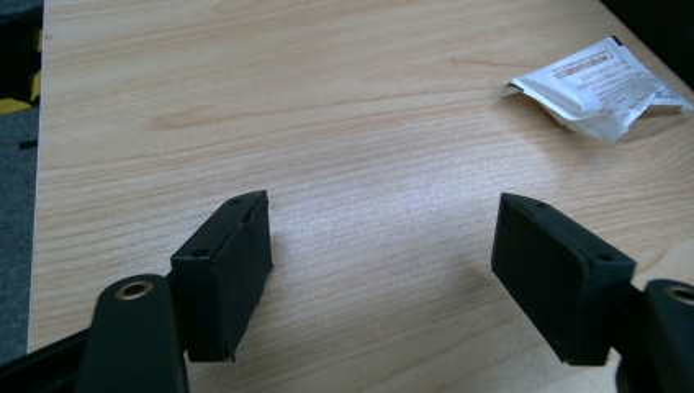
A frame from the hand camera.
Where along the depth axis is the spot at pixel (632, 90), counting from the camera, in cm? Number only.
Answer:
13.1
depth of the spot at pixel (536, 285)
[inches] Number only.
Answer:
3.0
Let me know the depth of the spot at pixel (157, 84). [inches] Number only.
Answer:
5.2
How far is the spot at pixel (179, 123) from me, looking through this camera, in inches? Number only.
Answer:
4.9
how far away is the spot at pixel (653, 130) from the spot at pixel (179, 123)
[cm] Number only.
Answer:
18.0
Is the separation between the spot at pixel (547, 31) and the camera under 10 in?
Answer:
yes
